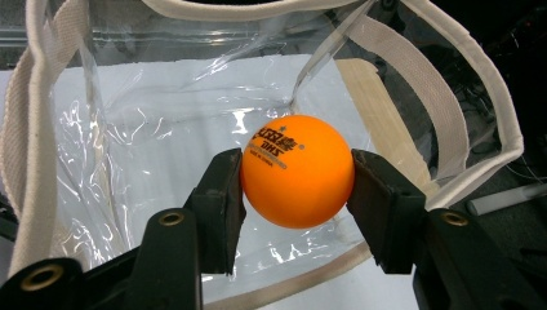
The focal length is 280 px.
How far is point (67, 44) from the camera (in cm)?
16.1
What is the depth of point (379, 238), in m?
0.07
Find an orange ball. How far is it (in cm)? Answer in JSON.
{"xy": [297, 164], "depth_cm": 7.0}
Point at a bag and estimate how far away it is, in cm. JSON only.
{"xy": [151, 82], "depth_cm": 34.2}
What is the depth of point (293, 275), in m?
0.30
